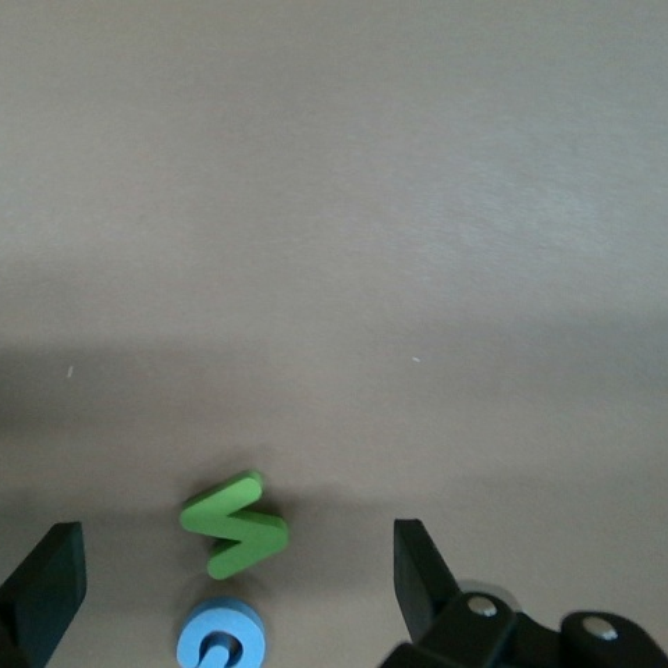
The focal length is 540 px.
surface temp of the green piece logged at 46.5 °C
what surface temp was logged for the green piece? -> 46.5 °C
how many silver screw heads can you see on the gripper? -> two
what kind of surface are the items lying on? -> a plain, smooth grey surface
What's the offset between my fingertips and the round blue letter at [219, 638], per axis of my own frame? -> left: 0.010 metres, down: 0.057 metres and forward: 0.031 metres
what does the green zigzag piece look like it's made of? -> It looks like foam or painted wood, with a matte finish.
